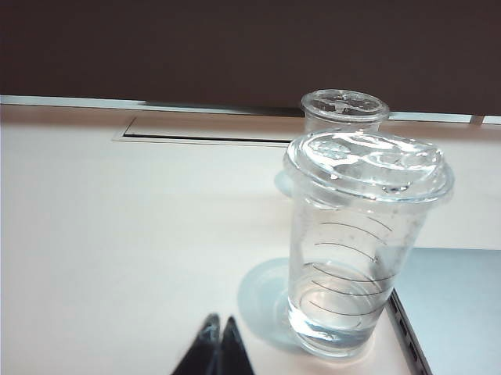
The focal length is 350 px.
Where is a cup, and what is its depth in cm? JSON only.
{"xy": [368, 187], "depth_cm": 17.9}
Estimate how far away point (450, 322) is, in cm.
26.8
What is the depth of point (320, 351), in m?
0.257
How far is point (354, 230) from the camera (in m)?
0.197
